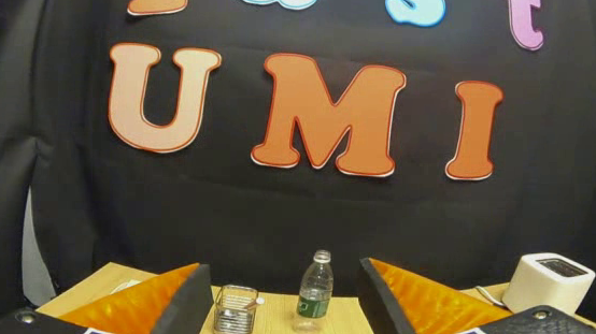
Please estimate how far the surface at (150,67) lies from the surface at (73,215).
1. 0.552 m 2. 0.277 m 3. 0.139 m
1
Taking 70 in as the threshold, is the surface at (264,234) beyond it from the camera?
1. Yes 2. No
2
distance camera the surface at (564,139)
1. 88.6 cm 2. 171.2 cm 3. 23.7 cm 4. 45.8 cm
1
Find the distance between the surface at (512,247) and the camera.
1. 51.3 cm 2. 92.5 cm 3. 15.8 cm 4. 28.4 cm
2
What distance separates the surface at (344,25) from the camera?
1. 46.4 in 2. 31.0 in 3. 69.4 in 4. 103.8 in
2
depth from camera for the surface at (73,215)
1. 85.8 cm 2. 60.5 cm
1
